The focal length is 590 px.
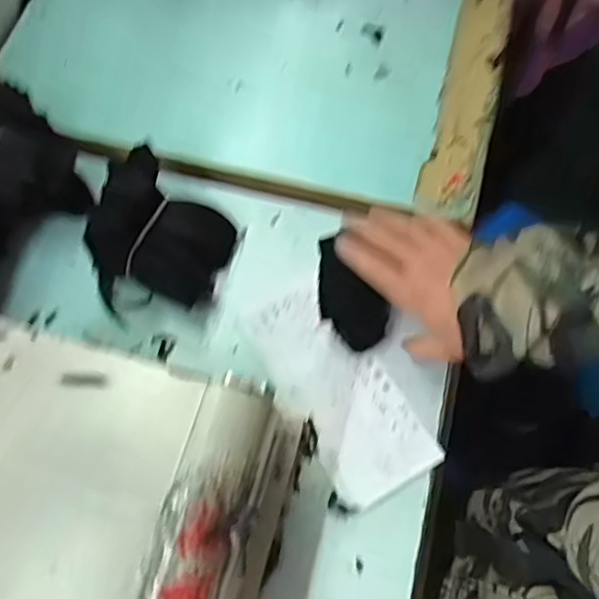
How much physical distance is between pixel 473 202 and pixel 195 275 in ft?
0.911

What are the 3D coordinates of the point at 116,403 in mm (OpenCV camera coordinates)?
(-119, 68, 382)

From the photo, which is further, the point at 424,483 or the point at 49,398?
the point at 424,483

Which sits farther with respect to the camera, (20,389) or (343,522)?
(343,522)

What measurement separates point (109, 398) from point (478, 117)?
0.461 metres

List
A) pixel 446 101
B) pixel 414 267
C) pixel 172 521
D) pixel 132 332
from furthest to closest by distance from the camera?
pixel 446 101 → pixel 132 332 → pixel 414 267 → pixel 172 521

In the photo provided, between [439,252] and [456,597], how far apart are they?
28.5cm

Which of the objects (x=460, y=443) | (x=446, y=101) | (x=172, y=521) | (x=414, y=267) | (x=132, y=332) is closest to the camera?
(x=172, y=521)

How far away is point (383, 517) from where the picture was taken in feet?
1.596

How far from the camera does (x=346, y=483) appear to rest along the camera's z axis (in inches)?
19.43

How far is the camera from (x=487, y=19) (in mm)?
662

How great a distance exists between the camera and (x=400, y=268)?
466mm

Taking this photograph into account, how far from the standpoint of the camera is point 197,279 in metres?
0.526

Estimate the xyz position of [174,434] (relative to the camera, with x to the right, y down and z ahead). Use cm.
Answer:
(-8.0, 8.6, 37.4)

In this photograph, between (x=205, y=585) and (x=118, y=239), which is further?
(x=118, y=239)

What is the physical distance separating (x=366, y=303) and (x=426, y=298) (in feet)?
0.254

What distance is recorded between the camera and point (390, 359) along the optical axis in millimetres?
529

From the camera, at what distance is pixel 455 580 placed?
1.693ft

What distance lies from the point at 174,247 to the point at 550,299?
0.311 m

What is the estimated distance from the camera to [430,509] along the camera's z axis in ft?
1.607

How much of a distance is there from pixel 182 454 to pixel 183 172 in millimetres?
334

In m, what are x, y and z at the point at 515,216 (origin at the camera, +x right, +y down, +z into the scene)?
(0.396, -0.153, 1.076)

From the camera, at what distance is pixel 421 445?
50.2 cm
